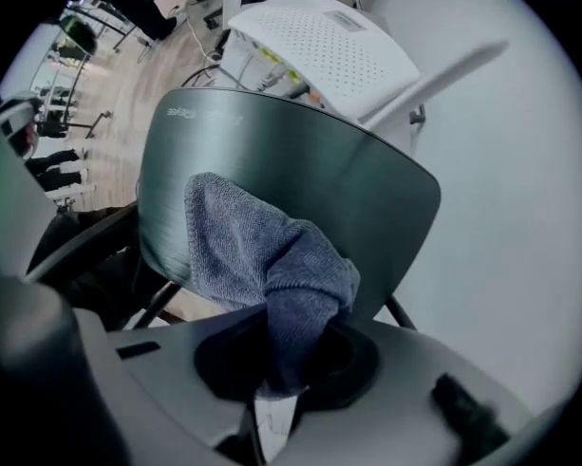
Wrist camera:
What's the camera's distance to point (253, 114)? Looks like 76 mm.
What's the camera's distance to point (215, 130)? Looks like 79 mm.
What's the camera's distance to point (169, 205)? Looks like 93 mm.
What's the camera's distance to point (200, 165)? Looks like 85 mm.
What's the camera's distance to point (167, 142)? Looks like 80 mm.
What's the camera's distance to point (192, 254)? Looks like 109 mm.
